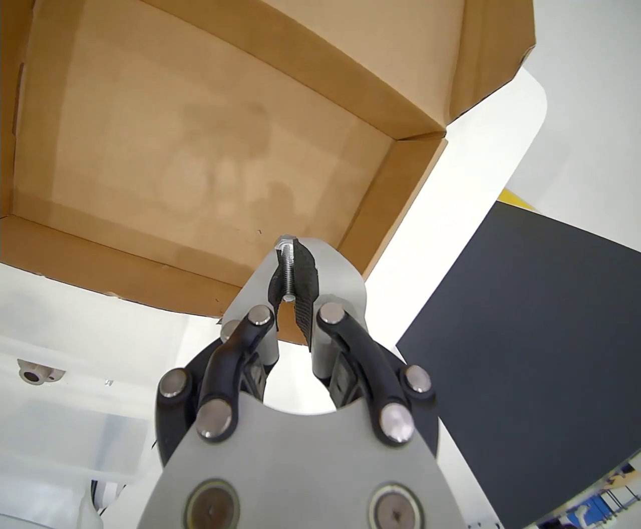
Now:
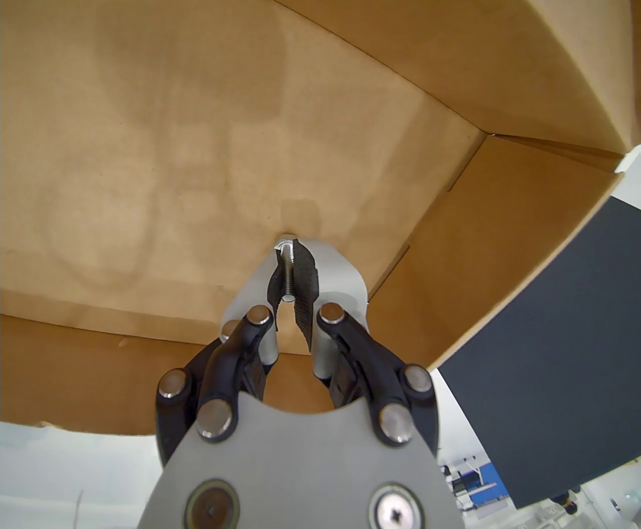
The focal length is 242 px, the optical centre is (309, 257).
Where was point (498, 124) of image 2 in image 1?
[396, 132]
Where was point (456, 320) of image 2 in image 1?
[379, 237]
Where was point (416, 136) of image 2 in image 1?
[355, 140]
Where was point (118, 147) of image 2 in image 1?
[196, 134]
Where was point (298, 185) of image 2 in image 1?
[289, 164]
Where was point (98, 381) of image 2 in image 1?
[149, 282]
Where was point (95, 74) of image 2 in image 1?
[193, 97]
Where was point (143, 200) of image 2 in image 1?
[203, 165]
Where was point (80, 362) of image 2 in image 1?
[137, 271]
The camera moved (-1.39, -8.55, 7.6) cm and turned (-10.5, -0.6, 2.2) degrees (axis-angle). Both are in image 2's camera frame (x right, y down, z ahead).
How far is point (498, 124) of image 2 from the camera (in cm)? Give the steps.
Match in image 1: (396, 132)
Lens distortion: too large to triangulate
Depth ≈ 10.1 cm
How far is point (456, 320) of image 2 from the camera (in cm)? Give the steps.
Match in image 1: (379, 237)
Lens distortion: too large to triangulate
Depth ≈ 11.5 cm
